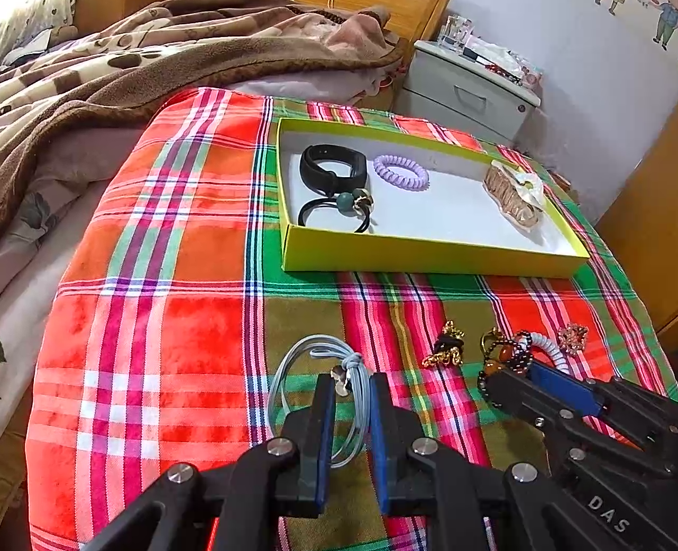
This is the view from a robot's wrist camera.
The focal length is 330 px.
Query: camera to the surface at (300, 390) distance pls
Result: The camera is 14.5 centimeters from the surface at (300, 390).
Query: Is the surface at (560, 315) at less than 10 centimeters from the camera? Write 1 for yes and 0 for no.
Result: 0
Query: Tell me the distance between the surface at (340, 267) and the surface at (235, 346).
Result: Just about 7.9 centimeters.
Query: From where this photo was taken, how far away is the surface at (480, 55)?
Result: The surface at (480, 55) sits about 83.2 centimeters away.
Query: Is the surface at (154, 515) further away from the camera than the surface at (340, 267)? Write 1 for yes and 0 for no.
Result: 0
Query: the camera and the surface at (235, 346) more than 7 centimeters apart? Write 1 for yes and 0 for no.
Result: 1
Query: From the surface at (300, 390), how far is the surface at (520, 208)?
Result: Roughly 26.4 centimeters in a straight line.
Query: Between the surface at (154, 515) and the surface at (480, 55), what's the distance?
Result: That's roughly 122.9 centimeters.
